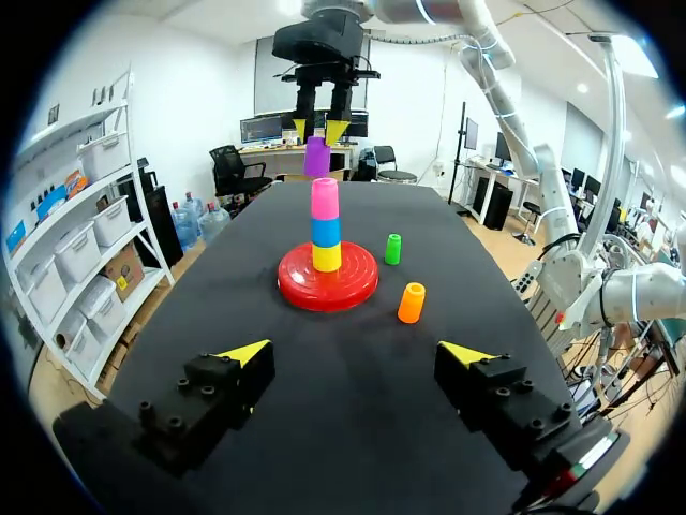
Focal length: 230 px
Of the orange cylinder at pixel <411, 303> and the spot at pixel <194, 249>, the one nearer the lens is the orange cylinder at pixel <411, 303>.
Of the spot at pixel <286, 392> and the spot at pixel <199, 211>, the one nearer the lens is the spot at pixel <286, 392>.
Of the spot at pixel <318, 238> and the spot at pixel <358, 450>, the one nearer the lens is the spot at pixel <358, 450>.
